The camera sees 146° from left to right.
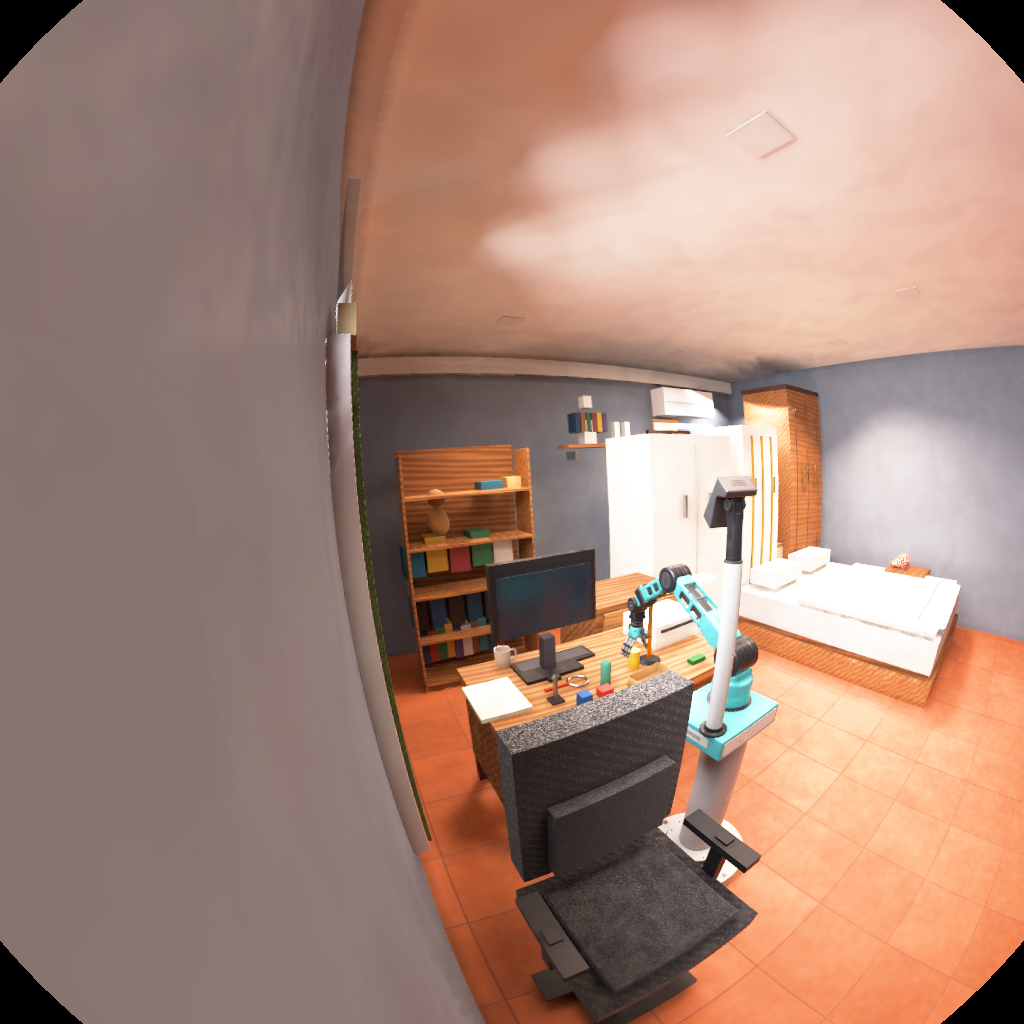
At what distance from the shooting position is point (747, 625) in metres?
3.170

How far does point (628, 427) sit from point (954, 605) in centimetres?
366.8

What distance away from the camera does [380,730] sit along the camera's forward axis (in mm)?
928

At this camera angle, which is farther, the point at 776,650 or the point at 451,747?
the point at 776,650

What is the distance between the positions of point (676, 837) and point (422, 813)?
1102 mm

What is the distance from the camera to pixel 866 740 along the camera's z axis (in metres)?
1.506

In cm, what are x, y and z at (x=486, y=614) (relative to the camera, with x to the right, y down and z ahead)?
(-20.9, 84.0, 322.5)

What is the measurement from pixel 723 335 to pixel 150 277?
3.816 m

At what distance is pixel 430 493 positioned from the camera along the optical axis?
3.009m

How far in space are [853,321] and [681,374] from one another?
2.602m

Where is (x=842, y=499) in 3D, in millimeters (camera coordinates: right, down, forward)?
(3886, -147, 3618)

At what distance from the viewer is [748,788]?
5.007 feet

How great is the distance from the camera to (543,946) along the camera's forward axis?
497 millimetres

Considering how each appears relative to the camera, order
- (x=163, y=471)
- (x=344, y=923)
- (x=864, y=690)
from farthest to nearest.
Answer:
(x=864, y=690)
(x=344, y=923)
(x=163, y=471)

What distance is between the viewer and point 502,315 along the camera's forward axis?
2615mm

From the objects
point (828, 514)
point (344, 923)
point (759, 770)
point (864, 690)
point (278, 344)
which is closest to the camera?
point (344, 923)

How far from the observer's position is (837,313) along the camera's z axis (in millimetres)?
2058

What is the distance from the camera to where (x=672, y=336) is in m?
3.116

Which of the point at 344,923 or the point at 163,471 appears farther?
the point at 344,923

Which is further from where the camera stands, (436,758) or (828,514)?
(828,514)

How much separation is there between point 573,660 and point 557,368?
118.70 inches

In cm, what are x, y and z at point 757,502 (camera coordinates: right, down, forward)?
(233.2, -9.0, 333.7)

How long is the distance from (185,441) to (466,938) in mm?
1847
